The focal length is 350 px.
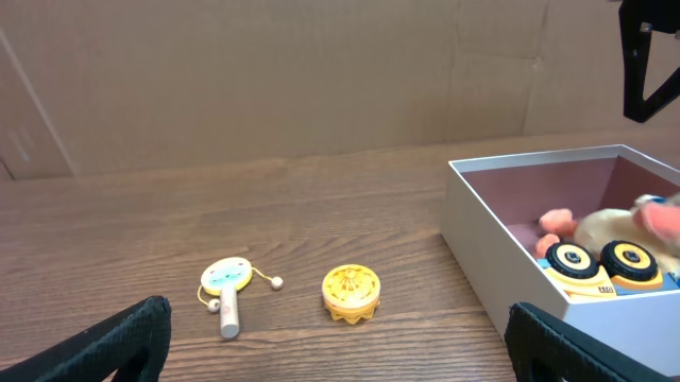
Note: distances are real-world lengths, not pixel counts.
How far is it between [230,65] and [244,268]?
342 mm

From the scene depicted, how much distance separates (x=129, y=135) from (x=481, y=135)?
0.618 meters

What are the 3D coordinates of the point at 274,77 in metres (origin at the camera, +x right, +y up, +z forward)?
(-0.106, 0.183, 0.551)

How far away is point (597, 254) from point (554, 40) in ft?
1.385

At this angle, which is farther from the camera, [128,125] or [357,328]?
[128,125]

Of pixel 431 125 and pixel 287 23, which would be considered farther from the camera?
pixel 431 125

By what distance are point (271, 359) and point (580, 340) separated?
0.814ft

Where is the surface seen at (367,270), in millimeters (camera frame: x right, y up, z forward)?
(24, -72, 320)

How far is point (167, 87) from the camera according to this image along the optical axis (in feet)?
1.793

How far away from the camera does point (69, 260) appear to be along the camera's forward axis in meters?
0.401

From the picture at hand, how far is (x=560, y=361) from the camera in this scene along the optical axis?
7.3 cm

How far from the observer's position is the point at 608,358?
6.4 cm

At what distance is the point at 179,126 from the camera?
1.900 ft

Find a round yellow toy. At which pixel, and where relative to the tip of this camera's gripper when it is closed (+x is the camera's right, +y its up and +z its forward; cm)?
(351, 292), offset (1.0, -5.3, 20.3)

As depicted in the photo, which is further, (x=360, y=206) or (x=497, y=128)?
(x=497, y=128)

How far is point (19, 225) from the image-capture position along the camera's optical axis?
18.76 inches

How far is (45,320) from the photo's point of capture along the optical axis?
0.322 meters

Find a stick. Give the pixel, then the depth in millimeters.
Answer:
(228, 290), 320 millimeters

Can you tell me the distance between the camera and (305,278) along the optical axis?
0.349 meters
